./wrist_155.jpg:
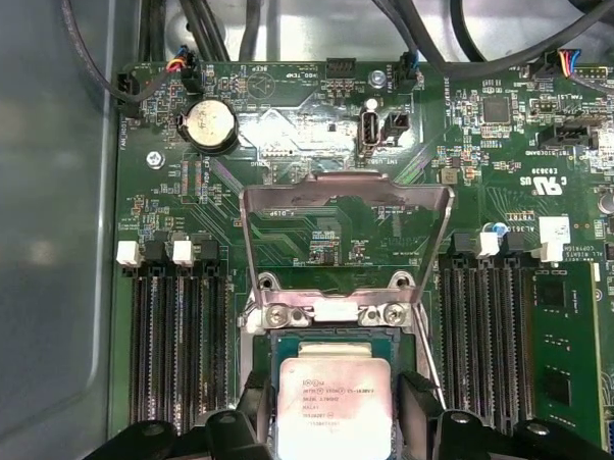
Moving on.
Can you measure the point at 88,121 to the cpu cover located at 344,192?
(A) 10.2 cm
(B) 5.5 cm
A
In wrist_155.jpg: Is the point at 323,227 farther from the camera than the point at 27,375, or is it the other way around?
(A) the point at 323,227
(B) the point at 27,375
A
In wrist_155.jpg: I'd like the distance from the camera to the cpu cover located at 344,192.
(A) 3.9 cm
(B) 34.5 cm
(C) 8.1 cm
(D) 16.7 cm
D
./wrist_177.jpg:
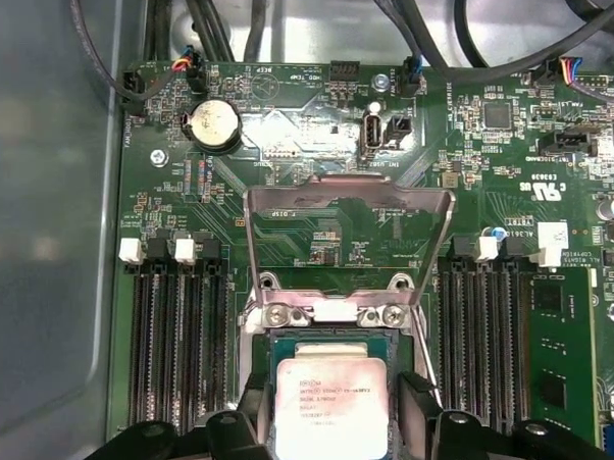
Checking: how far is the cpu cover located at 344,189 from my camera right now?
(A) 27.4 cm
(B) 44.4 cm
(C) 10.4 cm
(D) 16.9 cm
D
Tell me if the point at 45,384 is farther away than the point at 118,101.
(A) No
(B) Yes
A
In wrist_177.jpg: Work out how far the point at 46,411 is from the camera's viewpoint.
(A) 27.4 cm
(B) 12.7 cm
B
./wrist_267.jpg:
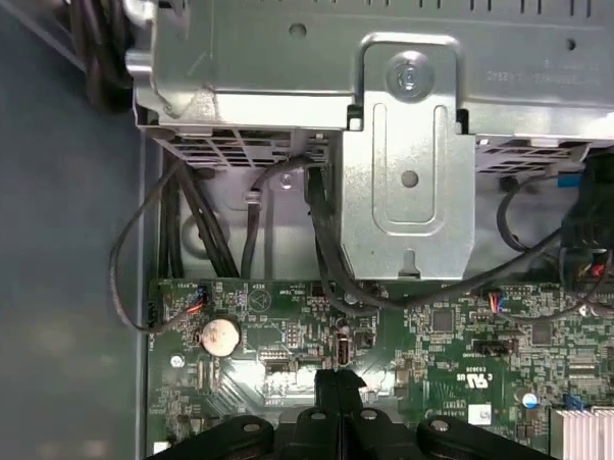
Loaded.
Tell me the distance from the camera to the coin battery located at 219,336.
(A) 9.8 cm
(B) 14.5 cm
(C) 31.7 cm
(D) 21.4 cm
D
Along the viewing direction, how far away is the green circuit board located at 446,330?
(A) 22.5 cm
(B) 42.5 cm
A
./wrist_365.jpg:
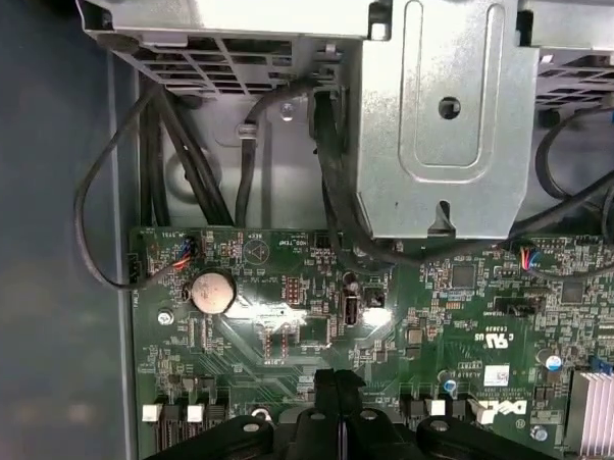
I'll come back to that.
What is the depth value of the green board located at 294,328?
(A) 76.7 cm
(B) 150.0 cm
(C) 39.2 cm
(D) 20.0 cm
D
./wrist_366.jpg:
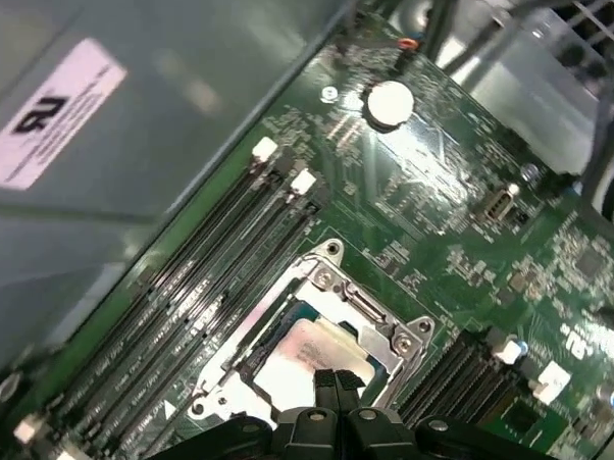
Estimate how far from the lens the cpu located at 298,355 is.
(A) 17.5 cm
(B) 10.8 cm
A
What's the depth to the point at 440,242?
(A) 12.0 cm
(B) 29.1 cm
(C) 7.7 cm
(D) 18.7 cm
D
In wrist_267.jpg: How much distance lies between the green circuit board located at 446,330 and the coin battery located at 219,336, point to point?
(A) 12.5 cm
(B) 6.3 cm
A
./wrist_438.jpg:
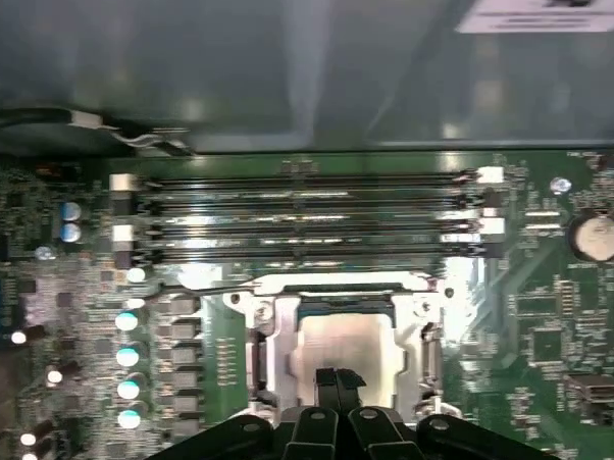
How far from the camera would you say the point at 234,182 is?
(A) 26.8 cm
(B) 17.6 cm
B
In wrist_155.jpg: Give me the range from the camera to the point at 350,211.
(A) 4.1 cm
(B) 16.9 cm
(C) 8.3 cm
B
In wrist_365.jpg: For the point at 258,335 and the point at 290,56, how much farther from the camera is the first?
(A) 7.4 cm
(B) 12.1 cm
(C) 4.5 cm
A
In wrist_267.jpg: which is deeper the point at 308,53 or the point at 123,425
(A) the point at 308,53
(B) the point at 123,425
B
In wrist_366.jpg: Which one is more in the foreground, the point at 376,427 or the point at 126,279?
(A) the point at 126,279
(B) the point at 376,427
B
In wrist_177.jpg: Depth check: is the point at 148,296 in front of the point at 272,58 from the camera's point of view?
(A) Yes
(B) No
A
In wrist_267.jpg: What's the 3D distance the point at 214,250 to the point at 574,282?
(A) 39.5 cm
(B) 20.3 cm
B
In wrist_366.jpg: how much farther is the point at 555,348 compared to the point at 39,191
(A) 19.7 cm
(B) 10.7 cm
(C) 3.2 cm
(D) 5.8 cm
B
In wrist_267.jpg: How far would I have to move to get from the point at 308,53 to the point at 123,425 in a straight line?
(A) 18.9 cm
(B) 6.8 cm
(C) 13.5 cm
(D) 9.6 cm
A
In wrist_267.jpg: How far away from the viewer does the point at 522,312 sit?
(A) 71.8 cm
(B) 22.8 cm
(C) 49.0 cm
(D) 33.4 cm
B
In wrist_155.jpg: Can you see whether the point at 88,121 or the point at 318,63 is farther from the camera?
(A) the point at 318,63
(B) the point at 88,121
A
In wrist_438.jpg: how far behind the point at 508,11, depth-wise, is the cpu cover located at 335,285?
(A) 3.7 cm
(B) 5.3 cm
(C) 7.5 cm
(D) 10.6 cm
D
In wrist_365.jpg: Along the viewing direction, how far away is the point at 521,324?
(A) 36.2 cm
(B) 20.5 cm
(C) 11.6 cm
B
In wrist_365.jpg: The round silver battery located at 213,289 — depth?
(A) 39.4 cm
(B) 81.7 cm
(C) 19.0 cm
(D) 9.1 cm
C
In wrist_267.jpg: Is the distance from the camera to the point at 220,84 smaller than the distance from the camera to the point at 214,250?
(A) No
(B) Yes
B
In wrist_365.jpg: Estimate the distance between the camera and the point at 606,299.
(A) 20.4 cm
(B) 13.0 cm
A
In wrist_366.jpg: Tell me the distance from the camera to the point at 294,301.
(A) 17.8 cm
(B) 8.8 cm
A
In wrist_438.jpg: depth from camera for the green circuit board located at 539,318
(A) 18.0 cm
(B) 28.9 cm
A
